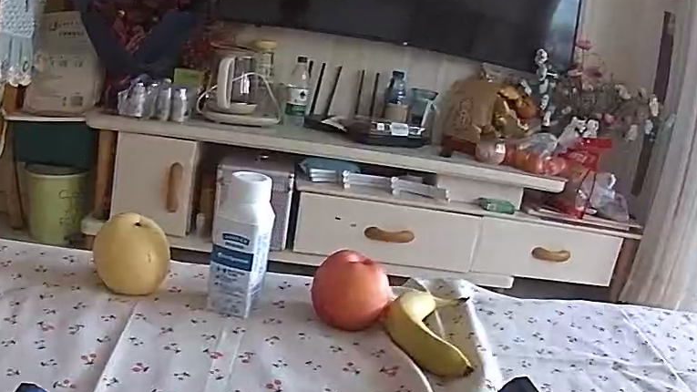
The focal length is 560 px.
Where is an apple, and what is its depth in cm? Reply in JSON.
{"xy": [131, 249], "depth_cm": 53.8}
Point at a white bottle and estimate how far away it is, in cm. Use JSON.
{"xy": [242, 224], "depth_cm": 52.2}
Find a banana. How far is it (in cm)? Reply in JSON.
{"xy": [404, 319], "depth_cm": 52.2}
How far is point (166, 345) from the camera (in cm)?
48.2
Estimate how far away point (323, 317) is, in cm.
55.4
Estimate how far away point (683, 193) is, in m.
1.49
